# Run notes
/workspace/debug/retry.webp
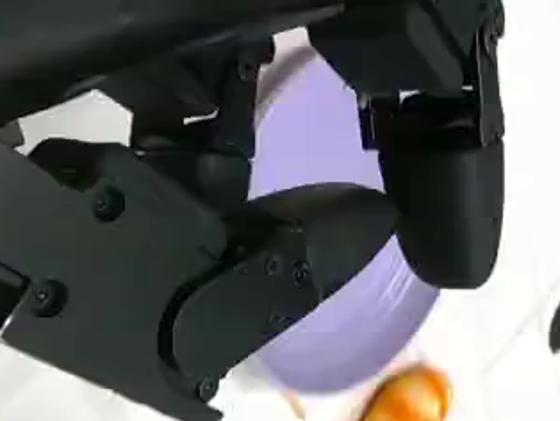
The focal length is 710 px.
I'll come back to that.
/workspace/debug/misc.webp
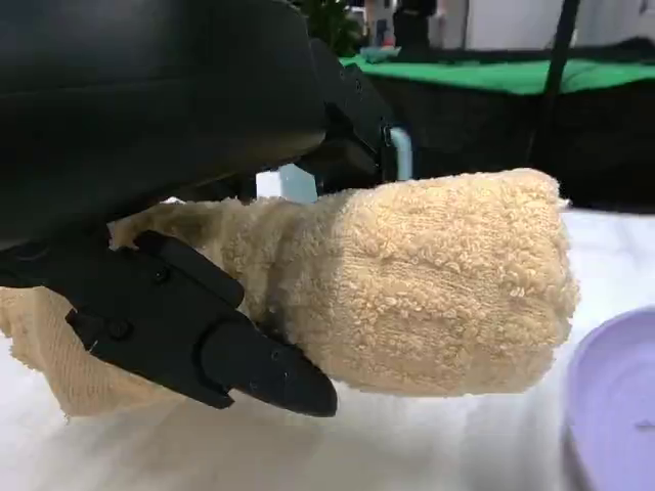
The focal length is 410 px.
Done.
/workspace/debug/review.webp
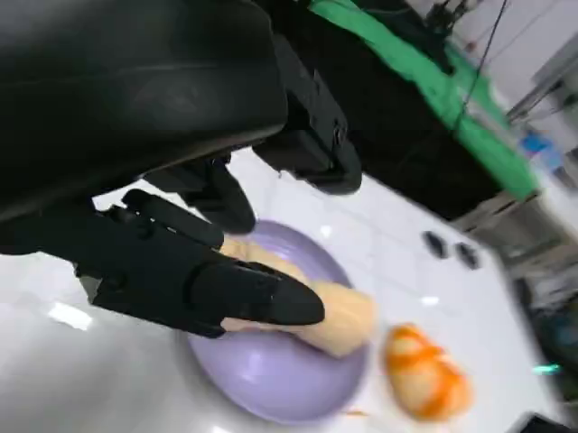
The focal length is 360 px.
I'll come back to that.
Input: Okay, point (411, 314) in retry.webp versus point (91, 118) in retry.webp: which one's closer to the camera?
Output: point (91, 118) in retry.webp
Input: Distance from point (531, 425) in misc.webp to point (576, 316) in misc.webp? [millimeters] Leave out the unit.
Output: 96
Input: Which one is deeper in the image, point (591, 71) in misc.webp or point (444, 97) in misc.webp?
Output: point (444, 97) in misc.webp
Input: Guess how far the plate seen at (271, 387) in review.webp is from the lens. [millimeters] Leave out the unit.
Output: 290
